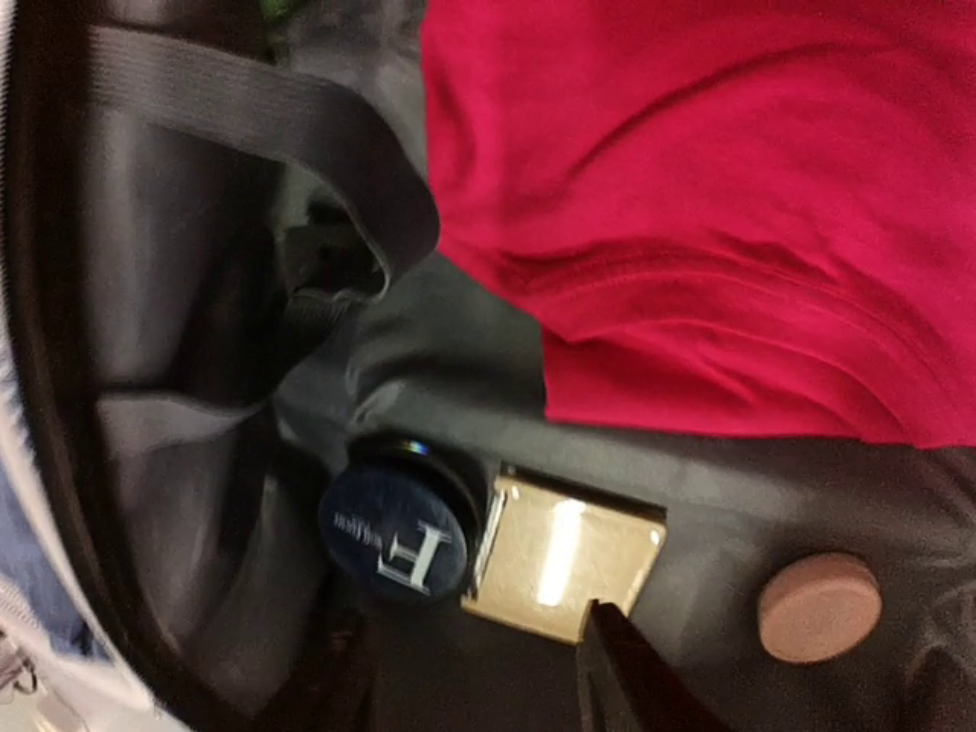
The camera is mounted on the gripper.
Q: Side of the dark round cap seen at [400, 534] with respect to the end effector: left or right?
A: left
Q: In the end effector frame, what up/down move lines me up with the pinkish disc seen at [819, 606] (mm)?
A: down 70 millimetres
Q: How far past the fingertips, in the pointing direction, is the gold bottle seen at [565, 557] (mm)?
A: approx. 77 millimetres
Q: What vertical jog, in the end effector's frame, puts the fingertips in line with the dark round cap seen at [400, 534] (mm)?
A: down 55 millimetres
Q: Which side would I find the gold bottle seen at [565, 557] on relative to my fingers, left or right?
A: right
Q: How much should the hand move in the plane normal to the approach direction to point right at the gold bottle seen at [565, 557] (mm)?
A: right 33 millimetres, then down 62 millimetres
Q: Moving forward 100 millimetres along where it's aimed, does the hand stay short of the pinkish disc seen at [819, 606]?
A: no
